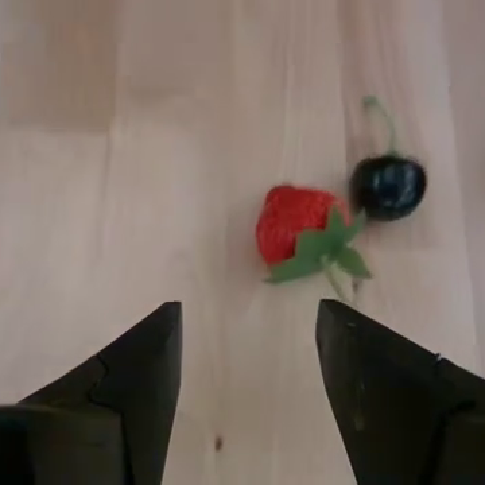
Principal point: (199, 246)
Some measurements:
1. Express the dark cherry's location in a fingertip-centered frame whose axes match the camera (x right, y down, z forward). Units: cm.
(5.8, -4.3, 4.6)
